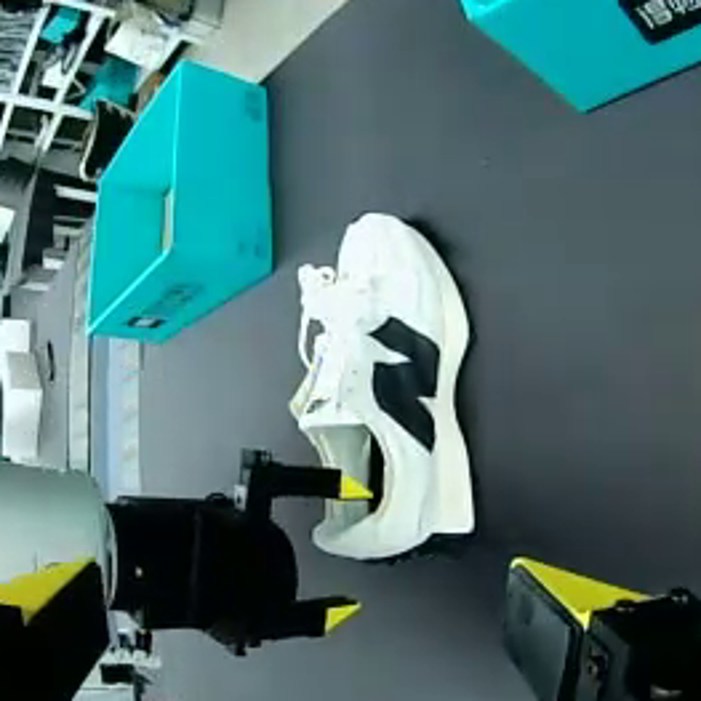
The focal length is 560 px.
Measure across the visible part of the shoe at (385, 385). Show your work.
Real size ≈ 12.2 cm
Endpoints: (299, 388), (453, 384)
Size in the image = √((453 − 299)² + (388 − 384)²) = 154 px
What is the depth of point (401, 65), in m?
0.525
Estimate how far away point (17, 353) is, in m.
2.204
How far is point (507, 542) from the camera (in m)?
0.391
